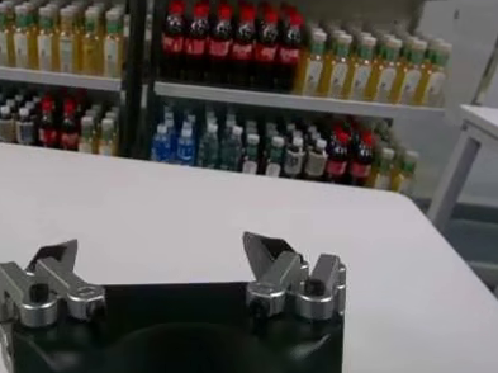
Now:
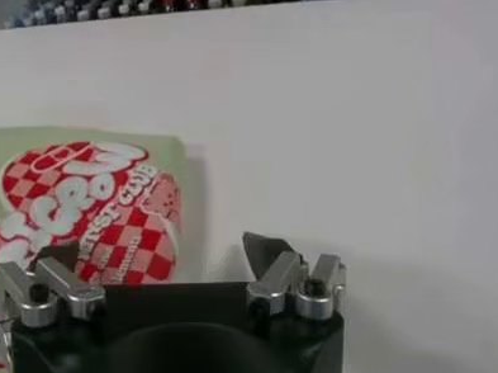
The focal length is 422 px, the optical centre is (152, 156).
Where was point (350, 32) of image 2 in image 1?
[139, 189]
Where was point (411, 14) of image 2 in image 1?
[183, 183]
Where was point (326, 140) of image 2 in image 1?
[84, 275]
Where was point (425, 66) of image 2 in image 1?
[173, 227]
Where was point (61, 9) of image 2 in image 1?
out of view
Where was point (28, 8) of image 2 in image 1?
out of view
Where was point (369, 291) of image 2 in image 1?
out of view
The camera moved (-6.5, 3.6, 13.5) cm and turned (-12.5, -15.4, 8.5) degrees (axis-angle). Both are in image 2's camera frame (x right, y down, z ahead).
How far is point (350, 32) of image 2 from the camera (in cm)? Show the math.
In image 1: (139, 189)
Lens distortion: small
Without the rotation = (139, 189) rotated by (12.5, 15.4, -8.5) degrees = (253, 89)
Parallax in x = 253 - 350 = -97 px
Pixels from centre = 253 - 152 = 101 px
Depth = (focal length × move right - pixels from centre × move ahead) / parallax = (422 × (-6.5) - 101 × 13.5) / (-97) = (-2743 - 1363.5) / (-97) = -4106.5 / (-97) = 42.3 cm
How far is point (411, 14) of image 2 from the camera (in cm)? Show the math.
In image 1: (183, 183)
Lens distortion: small
Without the rotation = (183, 183) rotated by (12.5, 15.4, -8.5) degrees = (300, 75)
Parallax in x = 300 - 411 = -111 px
Pixels from centre = 300 - 152 = 148 px
Depth = (focal length × move right - pixels from centre × move ahead) / parallax = (422 × (-6.5) - 148 × 13.5) / (-111) = (-2743 - 1998) / (-111) = -4741 / (-111) = 42.7 cm
